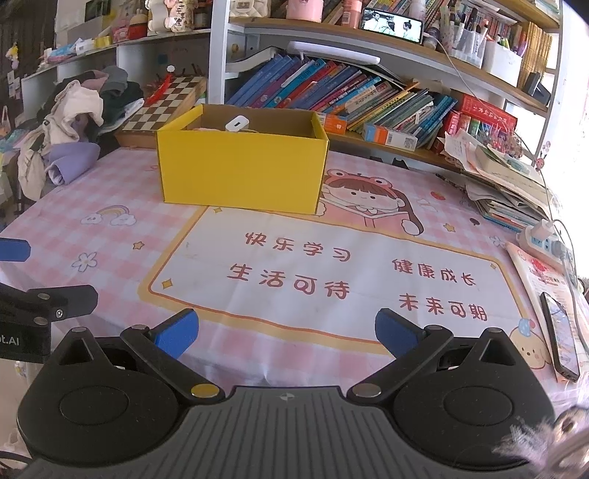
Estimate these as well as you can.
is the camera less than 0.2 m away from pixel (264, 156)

No

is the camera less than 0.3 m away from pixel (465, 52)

No

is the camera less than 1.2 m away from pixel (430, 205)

Yes

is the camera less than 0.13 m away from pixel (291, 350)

No

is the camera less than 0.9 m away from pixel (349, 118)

Yes

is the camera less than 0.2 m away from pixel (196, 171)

No

